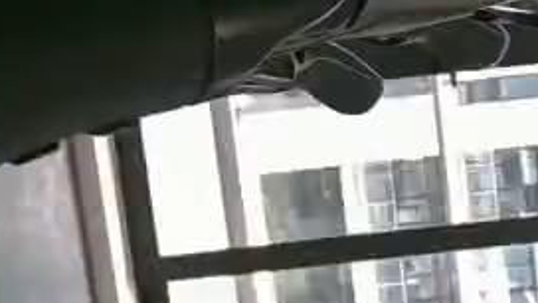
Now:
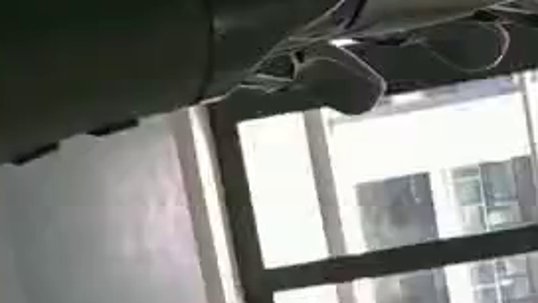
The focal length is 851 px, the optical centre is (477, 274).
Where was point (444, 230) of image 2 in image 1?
[351, 226]
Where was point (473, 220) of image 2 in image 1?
[382, 218]
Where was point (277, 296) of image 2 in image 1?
[172, 285]
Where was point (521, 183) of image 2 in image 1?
[431, 183]
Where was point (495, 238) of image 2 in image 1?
[402, 237]
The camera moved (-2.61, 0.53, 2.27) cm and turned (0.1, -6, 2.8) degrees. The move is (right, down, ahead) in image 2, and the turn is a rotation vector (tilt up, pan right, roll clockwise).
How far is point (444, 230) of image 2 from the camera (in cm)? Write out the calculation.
Same point in image 1: (351, 226)
Lens distortion: small
Without the rotation = (351, 226) rotated by (-0.1, 6, -2.8) degrees = (439, 232)
Shift in x = 439 - 444 = -5 px, too small to triangulate
Estimated depth ≈ 252.0 cm
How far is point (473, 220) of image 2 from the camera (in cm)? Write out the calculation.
Same point in image 1: (382, 218)
Lens distortion: small
Without the rotation = (382, 218) rotated by (-0.1, 6, -2.8) degrees = (469, 222)
Shift in x = 469 - 473 = -4 px, too small to triangulate
Estimated depth ≈ 250.8 cm
